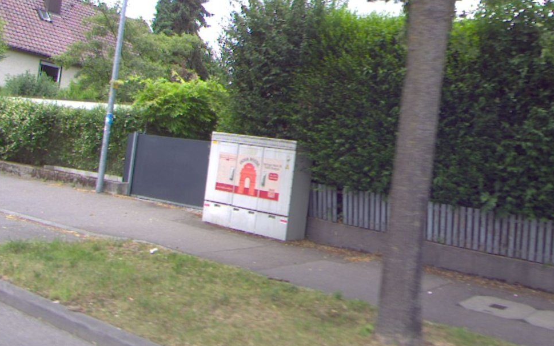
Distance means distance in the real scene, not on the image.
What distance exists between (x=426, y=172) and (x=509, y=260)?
13.8 feet

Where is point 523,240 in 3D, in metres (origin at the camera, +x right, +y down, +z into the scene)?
(3.58, 0.95, 7.76)

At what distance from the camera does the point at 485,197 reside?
292 inches

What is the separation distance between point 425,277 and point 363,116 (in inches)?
106

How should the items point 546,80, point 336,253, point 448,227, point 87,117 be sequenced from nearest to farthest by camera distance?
point 546,80
point 448,227
point 336,253
point 87,117

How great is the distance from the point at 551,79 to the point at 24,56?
3126cm

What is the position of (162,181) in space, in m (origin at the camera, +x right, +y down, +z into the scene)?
(-2.39, 0.18, 12.81)

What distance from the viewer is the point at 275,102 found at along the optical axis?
1029 cm

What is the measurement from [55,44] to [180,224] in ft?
90.4

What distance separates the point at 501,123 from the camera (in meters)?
7.55

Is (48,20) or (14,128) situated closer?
(14,128)

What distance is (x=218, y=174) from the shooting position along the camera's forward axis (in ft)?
34.6

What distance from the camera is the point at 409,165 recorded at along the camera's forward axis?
13.1 ft

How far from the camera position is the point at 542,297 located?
6845 mm

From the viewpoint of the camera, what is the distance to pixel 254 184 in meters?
9.97

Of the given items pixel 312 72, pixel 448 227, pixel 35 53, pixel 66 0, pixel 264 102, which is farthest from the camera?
pixel 66 0

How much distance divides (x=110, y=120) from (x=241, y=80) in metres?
4.01

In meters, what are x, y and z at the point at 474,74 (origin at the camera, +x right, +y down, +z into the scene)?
(2.87, -1.39, 7.88)

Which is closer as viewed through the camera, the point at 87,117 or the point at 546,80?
the point at 546,80

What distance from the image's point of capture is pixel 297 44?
32.4 ft

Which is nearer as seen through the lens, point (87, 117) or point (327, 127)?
point (327, 127)

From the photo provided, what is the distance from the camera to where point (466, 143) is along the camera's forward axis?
25.6ft

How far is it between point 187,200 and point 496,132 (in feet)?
22.6
